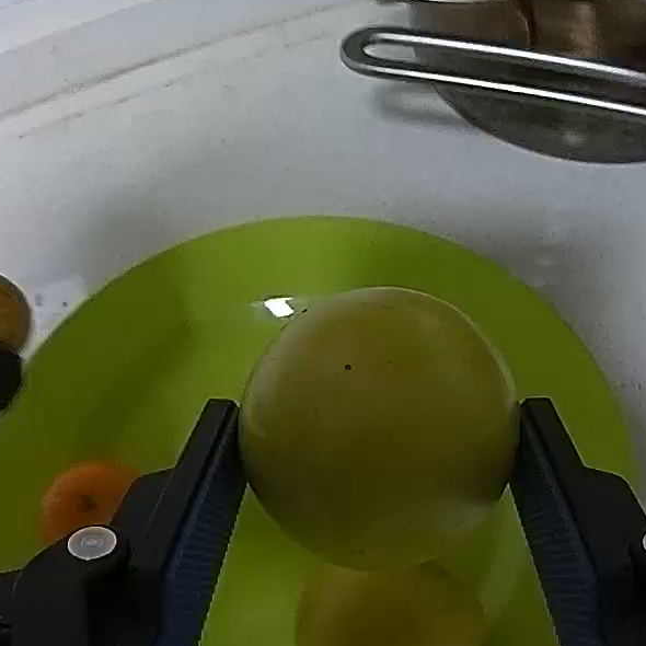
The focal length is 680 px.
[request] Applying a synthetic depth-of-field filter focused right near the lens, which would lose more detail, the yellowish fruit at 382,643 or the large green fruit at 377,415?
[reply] The yellowish fruit
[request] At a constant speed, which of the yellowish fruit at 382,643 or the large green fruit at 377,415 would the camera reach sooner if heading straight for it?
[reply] The large green fruit
